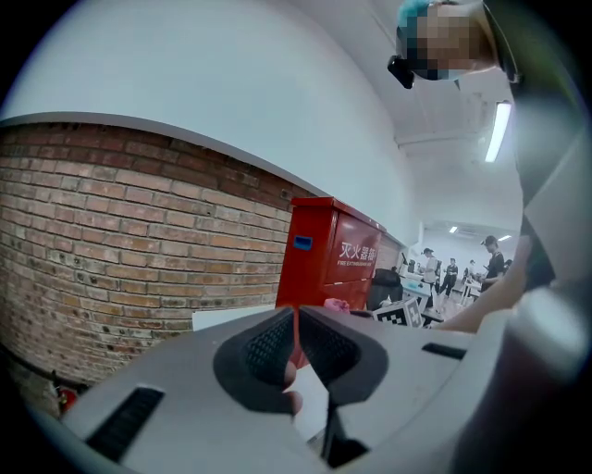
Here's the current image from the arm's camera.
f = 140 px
What's the depth of the spot at column 400, row 131 in this frame?
A: 1.51 metres
B: 3.22 metres
Answer: A
Is the spot at column 375, row 293 nearer the camera than the spot at column 235, row 272, or is it the reverse?
A: the spot at column 235, row 272
B: the spot at column 375, row 293
Answer: A
Checking: how far is the spot at column 228, row 249 from my camera right now?
A: 0.59 metres
B: 1.19 metres
C: 2.39 metres
D: 0.29 metres
Answer: A
How far off is the spot at column 386, row 276 from whoever took this picture?
A: 1.93 metres
B: 1.31 metres
Answer: B
What's the depth of the spot at column 387, row 122 in this frame?
A: 4.44 metres
B: 2.45 metres
C: 1.35 metres
D: 0.74 metres
Answer: C
What's the camera depth reading for the spot at column 290, row 230?
A: 0.23 metres
B: 0.47 metres
Answer: B
How long would a straight line from the spot at column 386, row 276 to the spot at column 400, row 131 be?
A: 0.47 metres
B: 2.11 metres
C: 0.99 metres
D: 4.48 metres
Answer: B
